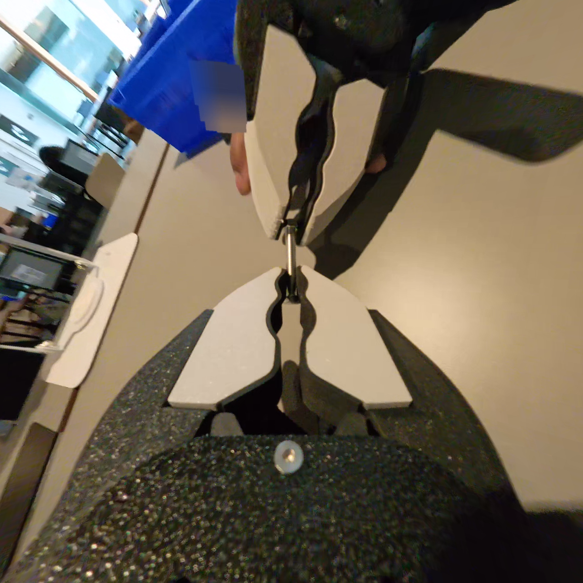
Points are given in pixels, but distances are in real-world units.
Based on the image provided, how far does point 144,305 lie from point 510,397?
1.070 ft

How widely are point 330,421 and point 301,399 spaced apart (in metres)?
0.08

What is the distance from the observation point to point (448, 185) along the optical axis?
144mm

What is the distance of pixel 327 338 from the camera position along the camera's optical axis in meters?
0.08

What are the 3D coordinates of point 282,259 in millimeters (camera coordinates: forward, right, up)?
(195, -7, 25)

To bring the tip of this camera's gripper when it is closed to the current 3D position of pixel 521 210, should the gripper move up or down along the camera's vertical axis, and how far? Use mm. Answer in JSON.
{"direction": "up", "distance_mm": 30}

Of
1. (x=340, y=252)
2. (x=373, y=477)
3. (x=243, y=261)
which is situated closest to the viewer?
(x=373, y=477)

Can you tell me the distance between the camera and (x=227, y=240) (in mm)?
245

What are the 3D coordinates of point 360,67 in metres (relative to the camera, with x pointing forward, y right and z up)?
(0.126, 0.036, 0.116)

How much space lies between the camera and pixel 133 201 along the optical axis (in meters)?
0.45

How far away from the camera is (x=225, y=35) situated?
24.5 centimetres

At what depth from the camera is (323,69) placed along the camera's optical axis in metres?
0.14

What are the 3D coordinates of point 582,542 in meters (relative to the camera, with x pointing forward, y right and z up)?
(0.079, 0.094, -0.081)

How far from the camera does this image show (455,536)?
0.133 ft

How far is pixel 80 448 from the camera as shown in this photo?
0.828ft

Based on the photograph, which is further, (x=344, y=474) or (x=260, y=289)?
(x=260, y=289)

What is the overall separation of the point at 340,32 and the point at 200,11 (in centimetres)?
20.7

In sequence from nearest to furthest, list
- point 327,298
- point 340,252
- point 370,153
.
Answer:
point 327,298, point 370,153, point 340,252

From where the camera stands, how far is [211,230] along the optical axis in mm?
268

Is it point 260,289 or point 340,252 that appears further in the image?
point 340,252

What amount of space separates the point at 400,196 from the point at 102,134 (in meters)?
6.27

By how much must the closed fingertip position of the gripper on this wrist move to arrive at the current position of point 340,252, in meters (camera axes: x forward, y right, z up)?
(0.024, 0.034, 0.017)

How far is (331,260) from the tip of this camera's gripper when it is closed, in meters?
0.04

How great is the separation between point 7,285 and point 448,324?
3728 millimetres

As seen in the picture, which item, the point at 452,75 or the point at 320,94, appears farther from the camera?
the point at 452,75

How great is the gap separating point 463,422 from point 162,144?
61.0 cm

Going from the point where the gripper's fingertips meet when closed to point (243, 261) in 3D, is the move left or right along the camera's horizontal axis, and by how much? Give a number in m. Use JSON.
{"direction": "left", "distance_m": 0.044}
